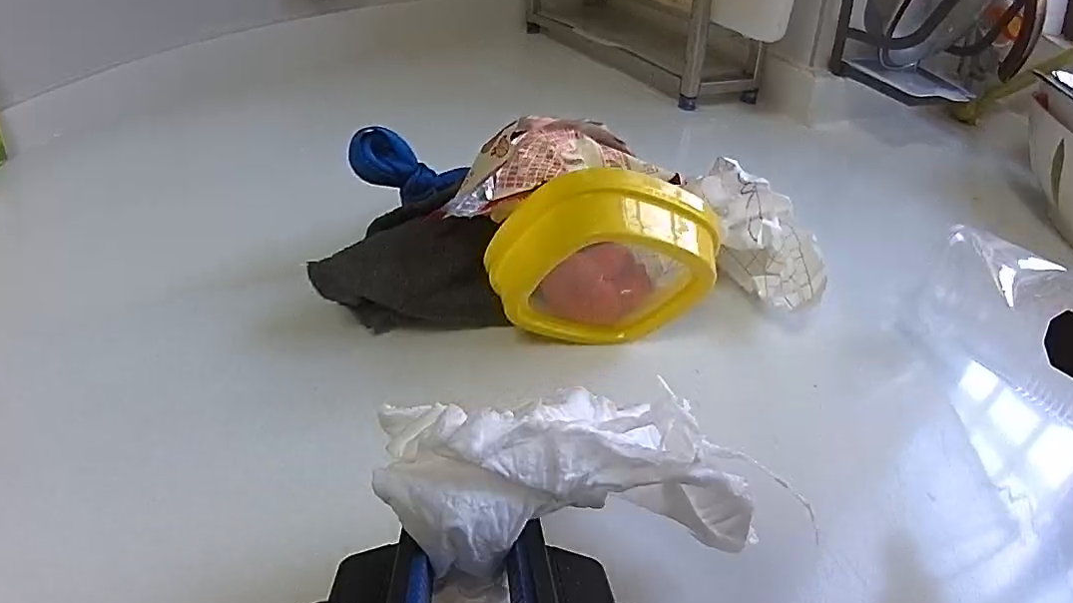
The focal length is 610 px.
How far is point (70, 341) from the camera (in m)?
0.224
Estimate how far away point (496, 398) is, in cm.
20.3
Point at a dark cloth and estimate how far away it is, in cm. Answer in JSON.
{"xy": [417, 271], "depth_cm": 20.8}
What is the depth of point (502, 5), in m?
0.513
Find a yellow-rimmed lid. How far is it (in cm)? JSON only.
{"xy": [600, 257], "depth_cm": 18.4}
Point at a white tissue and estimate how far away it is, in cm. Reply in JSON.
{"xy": [778, 262], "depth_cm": 22.0}
